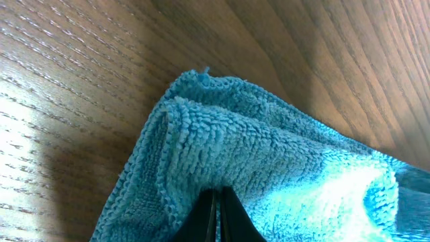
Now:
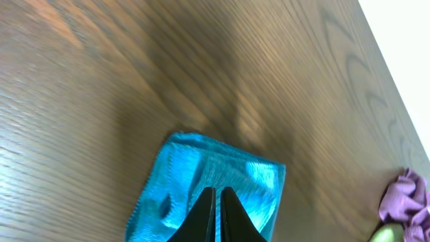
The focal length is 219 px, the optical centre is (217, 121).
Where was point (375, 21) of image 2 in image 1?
out of view
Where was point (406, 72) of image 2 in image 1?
out of view
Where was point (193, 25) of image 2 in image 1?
out of view
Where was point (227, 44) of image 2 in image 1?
out of view
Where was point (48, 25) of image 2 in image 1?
out of view
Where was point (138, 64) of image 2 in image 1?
out of view
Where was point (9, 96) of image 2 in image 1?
out of view
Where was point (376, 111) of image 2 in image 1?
out of view
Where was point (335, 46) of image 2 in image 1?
out of view
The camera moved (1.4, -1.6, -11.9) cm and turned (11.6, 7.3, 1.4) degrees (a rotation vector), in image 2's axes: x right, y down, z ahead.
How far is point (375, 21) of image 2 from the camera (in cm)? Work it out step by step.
In image 1: out of view, so can't triangulate
Estimated depth ≈ 40.5 cm
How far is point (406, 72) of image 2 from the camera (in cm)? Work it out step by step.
In image 1: out of view, so can't triangulate
Estimated depth ≈ 47.1 cm
